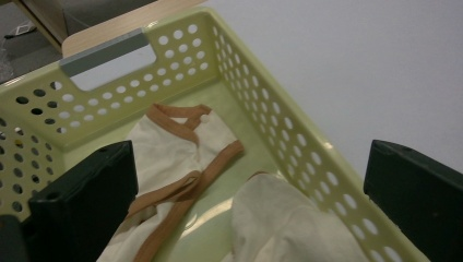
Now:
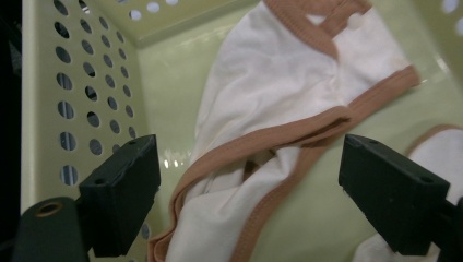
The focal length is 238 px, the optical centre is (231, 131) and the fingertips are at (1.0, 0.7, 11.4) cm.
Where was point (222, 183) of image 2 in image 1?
[119, 238]
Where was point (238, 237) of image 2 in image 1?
out of view
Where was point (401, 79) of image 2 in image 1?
[231, 148]
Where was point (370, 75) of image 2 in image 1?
[215, 149]
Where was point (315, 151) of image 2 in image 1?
[185, 203]
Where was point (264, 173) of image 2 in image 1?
[147, 223]
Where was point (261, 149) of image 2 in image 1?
[143, 208]
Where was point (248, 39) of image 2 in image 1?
[139, 137]
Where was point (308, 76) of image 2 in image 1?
[177, 155]
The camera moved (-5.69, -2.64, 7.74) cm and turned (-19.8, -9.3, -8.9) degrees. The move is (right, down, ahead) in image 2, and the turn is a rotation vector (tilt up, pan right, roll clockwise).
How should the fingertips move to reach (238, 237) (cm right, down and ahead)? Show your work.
Same point in image 1: out of view, so can't triangulate
Depth by eye ≈ 12.5 cm
Right of the camera = (x − centre x) × depth ÷ focal length = (238 − 231) × 12.5 ÷ 238 = 0.4 cm
Down from the camera = (y − centre y) × depth ÷ focal length = (237 − 131) × 12.5 ÷ 238 = 5.6 cm
Offset = (right, down, depth) − fingertips = (0.4, 5.6, 12.5) − (1.0, 0.7, 11.4) = (-0.6, 4.9, 1.1) cm
If I closed now, would that point be between the fingertips? no
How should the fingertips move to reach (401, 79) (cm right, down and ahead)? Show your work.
Same point in image 1: (231, 148)
Lens distortion: small
With the camera's turn undone = (231, 148) rotated by (19.8, 9.3, 8.9) degrees = (275, 67)
Disparity in x = 275 − 401 = -126 px
Pixels from centre = 275 − 231 = 44 px
Depth = (focal length × move right − pixels from centre × move ahead) ÷ disparity = (238 × (-5.69) − 44 × 7.74) ÷ (-126) = (-1354.22 − 340.56) ÷ (-126) = -1694.78 ÷ (-126) = 13.5 cm
Right of the camera = (x − centre x) × depth ÷ focal length = (401 − 231) × 13.5 ÷ 238 = 9.6 cm
Down from the camera = (y − centre y) × depth ÷ focal length = (79 − 131) × 13.5 ÷ 238 = -2.9 cm
Offset = (right, down, depth) − fingertips = (9.6, -2.9, 13.5) − (1.0, 0.7, 11.4) = (8.6, -3.6, 2.1) cm
If I closed now, would that point be between the fingertips? no
